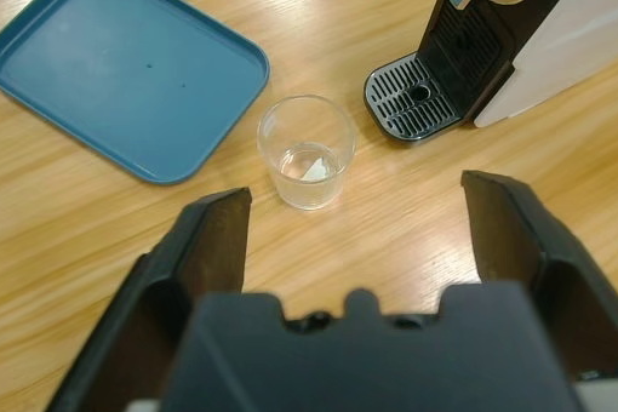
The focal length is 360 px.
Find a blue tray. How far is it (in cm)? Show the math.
Location: (147, 79)
Edge pixels: (29, 5), (228, 130)
Apparent size = √((228 - 29)² + (130 - 5)²) = 235 px
True size ≈ 23.6 cm
Distance from the camera = focal length × true size / apparent size = 360 × 23.6 / 235 = 36.2 cm
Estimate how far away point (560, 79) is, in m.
0.342
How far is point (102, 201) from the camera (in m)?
0.315
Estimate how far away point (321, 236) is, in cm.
32.9
